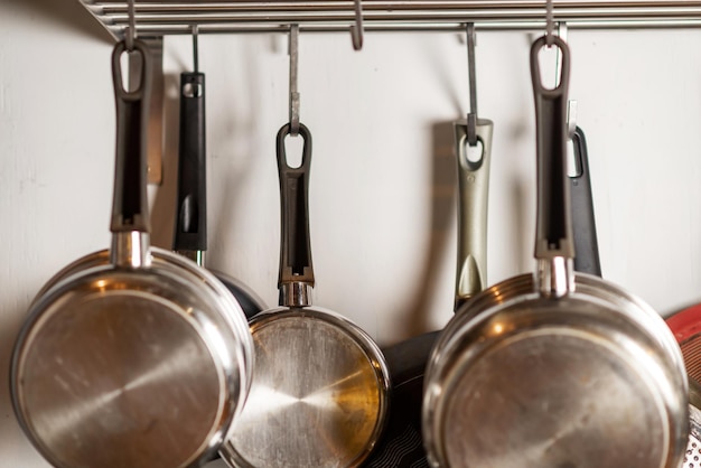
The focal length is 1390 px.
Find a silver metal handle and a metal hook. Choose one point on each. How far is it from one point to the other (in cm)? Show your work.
Silver metal handle: at (473, 208), depth ≈ 113.9 cm
Metal hook: at (471, 85), depth ≈ 115.6 cm
Difference across the image ≈ 10.3 cm
Depth difference = 115.6 - 113.9 = 1.7 cm
Total distance = √(difference across the image² + depth difference²) = √(10.3² + 1.7²) = 10.4 cm
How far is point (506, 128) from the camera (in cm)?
117.7
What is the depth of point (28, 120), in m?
1.180
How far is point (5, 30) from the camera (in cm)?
118.3
